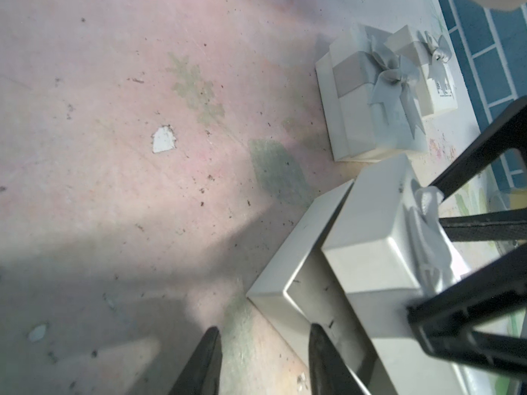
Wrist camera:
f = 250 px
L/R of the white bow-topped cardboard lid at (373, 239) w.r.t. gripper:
right
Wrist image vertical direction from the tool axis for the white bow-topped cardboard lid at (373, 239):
up
